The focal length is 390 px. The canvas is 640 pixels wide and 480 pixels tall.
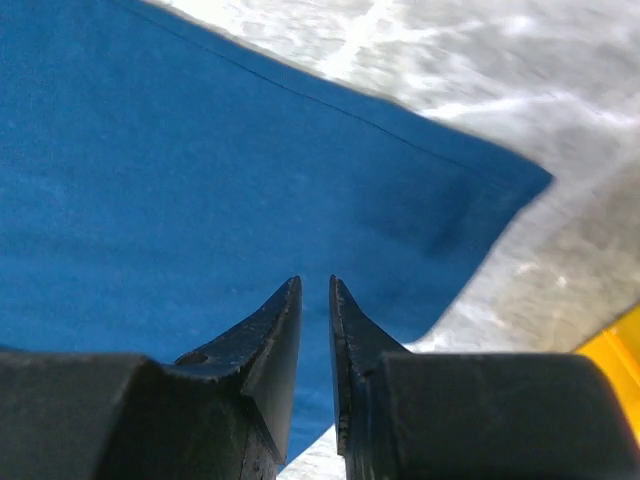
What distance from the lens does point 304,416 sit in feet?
0.895

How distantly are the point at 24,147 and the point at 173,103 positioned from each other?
0.076 metres

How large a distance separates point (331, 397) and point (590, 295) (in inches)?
6.49

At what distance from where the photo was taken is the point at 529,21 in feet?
0.449

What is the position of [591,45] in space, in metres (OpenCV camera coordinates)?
(0.095, -0.069, 0.139)

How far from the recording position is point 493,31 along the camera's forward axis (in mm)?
139

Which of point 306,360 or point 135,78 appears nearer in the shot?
point 135,78

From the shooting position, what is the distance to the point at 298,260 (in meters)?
0.201

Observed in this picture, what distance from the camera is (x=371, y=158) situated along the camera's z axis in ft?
0.552

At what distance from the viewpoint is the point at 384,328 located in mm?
222

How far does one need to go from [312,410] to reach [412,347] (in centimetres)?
9.0

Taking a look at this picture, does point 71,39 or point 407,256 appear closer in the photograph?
point 71,39

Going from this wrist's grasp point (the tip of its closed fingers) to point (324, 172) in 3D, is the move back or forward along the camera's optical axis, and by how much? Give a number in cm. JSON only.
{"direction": "forward", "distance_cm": 2.4}

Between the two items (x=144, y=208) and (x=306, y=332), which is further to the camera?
(x=306, y=332)

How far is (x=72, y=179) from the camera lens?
0.183 m

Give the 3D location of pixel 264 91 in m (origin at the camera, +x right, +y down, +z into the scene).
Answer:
(-0.025, -0.058, 0.156)

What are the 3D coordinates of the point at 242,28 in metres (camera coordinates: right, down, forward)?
(-0.032, -0.078, 0.144)

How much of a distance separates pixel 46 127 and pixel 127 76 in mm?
48

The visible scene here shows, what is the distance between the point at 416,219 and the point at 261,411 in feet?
0.434

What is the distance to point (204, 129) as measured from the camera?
167mm

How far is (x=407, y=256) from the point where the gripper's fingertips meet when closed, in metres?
0.065

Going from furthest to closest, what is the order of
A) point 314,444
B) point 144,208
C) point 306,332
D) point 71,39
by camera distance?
point 314,444, point 306,332, point 144,208, point 71,39

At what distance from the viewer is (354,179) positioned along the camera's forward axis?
0.571ft

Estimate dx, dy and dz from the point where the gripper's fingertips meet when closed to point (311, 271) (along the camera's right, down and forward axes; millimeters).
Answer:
(-3, -1, 55)

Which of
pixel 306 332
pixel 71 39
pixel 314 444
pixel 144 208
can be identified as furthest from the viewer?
pixel 314 444

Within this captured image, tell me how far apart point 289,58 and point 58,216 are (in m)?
0.141

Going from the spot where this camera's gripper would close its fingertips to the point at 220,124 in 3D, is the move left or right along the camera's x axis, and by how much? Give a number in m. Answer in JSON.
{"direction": "left", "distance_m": 0.040}
